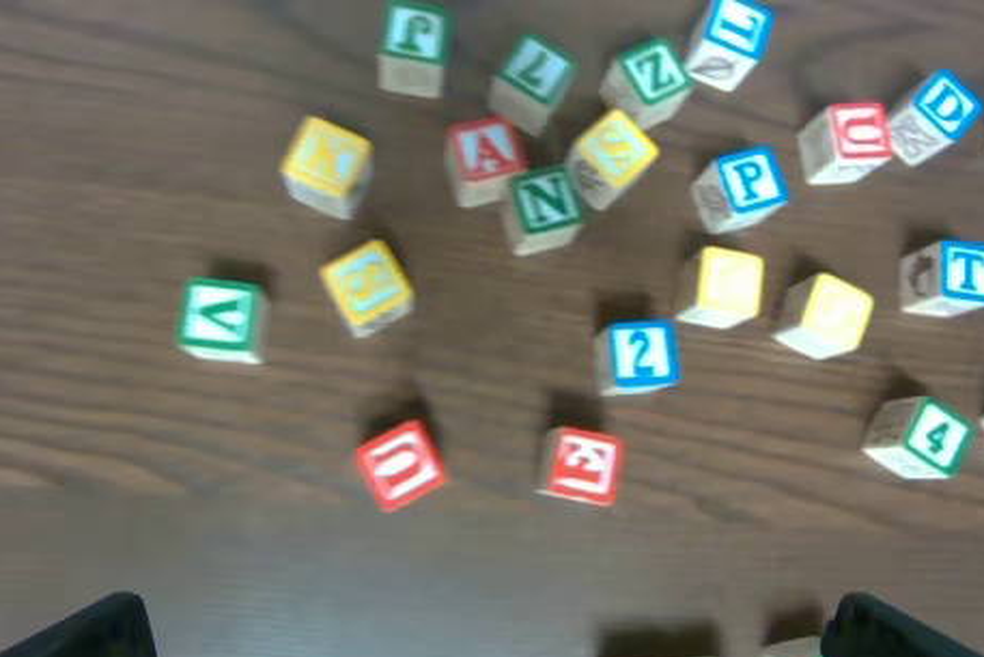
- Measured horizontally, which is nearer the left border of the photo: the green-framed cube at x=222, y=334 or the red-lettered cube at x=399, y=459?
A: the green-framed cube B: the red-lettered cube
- A
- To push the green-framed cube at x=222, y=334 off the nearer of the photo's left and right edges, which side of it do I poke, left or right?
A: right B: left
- A
